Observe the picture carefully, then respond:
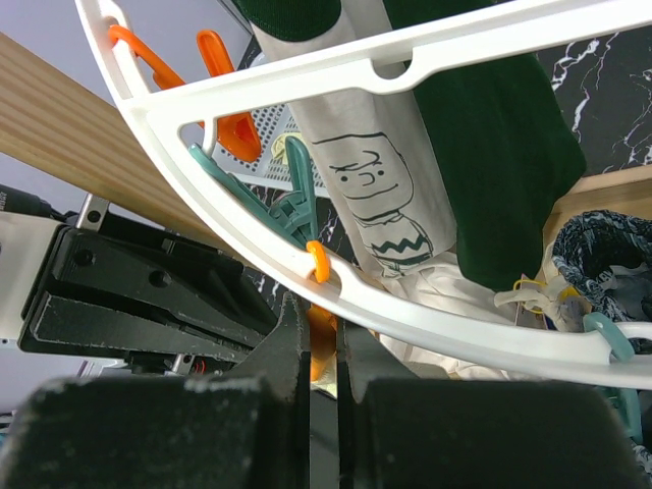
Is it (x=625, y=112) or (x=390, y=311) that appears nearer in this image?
(x=390, y=311)

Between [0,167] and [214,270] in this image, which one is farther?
[0,167]

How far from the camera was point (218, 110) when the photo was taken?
0.401ft

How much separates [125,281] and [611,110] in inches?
22.38

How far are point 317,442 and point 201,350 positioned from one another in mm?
411

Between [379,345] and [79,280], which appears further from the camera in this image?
[79,280]

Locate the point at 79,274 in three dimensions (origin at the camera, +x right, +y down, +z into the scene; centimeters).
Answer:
(-11.3, 1.2, 17.8)

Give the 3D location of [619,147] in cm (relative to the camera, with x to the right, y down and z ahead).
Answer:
(34.5, -12.1, 46.9)

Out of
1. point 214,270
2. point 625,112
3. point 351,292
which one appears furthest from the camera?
point 625,112

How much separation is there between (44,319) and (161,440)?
18.2 cm

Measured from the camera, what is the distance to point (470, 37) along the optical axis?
0.098 m

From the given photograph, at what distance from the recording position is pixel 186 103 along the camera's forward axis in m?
0.123

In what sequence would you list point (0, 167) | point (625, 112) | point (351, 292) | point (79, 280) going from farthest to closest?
point (0, 167) > point (625, 112) > point (79, 280) > point (351, 292)

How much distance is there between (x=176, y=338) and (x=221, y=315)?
0.078ft

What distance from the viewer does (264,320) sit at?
0.213m

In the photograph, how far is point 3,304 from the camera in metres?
0.181

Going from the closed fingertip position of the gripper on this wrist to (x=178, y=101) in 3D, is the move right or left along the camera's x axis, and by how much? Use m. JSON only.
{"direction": "left", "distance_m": 0.045}

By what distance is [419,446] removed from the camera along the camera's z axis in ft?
0.113

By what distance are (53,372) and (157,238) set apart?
78.7cm

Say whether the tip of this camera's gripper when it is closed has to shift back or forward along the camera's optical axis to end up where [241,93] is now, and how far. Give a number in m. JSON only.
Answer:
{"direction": "back", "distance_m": 0.030}

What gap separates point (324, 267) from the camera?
0.117 m

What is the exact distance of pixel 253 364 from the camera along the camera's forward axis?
0.273ft

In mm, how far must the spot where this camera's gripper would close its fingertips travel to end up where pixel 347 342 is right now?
52

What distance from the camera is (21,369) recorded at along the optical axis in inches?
29.86

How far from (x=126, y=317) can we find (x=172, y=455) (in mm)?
177

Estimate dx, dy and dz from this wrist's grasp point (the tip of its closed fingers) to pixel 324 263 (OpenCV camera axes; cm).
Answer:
(0.0, -1.5, -3.1)

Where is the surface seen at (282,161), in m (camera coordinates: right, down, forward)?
(-0.089, -0.165, 0.751)
